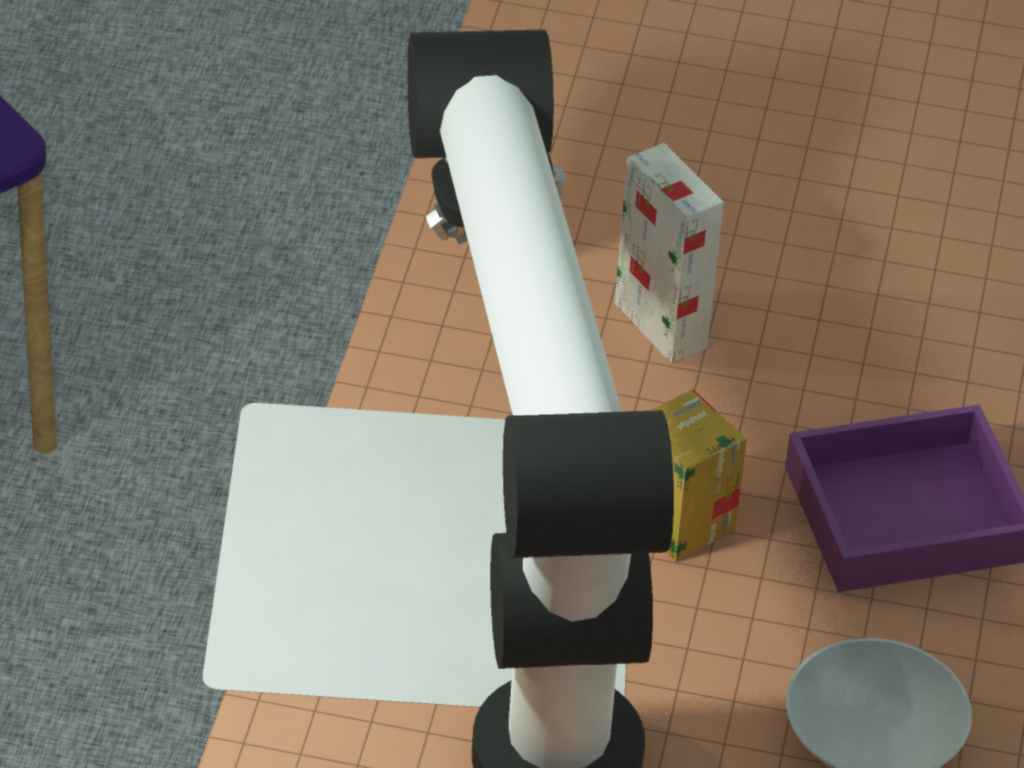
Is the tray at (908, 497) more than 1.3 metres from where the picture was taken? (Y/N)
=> Y
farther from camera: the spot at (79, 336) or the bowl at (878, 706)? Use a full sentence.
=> Of the spot at (79, 336) and the bowl at (878, 706), the one sitting further away is the spot at (79, 336).
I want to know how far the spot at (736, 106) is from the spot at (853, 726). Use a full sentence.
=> In the real scene, the spot at (736, 106) and the spot at (853, 726) are separated by 0.79 metres, point to point.
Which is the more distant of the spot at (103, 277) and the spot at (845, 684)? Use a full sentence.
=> Ranking the spot at (103, 277) and the spot at (845, 684) by depth, the farther comes out as the spot at (103, 277).
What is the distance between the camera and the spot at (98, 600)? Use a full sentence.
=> In camera coordinates, the spot at (98, 600) has a depth of 4.29 metres.
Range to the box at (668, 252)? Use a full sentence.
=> The distance from the camera to the box at (668, 252) is 3.30 metres.
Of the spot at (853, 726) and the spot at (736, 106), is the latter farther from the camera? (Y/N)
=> Y
